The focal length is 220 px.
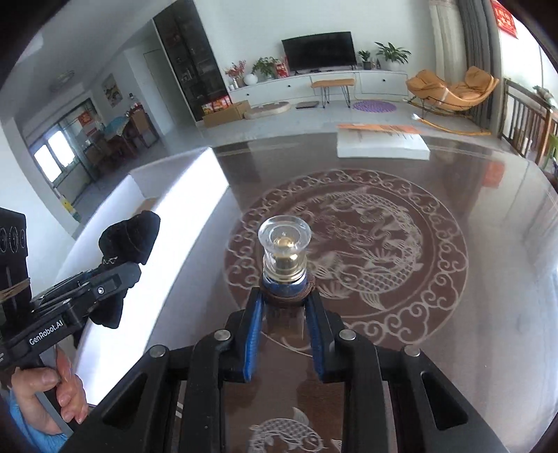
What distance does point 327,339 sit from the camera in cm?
7.7

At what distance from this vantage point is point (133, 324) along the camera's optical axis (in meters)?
0.238

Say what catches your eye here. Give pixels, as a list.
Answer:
- small glass bottle (284, 251)

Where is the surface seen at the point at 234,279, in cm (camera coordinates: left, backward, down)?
(6.7, -29.5, 5.7)

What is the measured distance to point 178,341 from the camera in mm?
249

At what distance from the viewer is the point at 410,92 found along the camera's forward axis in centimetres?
180.7

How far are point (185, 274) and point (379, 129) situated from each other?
0.521m

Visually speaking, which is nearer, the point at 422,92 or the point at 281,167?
the point at 281,167

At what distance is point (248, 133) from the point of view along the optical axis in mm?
2132

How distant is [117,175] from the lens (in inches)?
119.21

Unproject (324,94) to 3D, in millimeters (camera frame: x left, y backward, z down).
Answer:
(-520, -2202, -1793)

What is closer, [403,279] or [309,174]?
[403,279]

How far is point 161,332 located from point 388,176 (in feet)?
1.536

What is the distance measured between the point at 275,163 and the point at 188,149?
246.7cm

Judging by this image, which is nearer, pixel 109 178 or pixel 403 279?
pixel 403 279

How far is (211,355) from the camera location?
6.4cm

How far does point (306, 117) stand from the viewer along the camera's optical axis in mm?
2039

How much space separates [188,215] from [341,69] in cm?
288.1
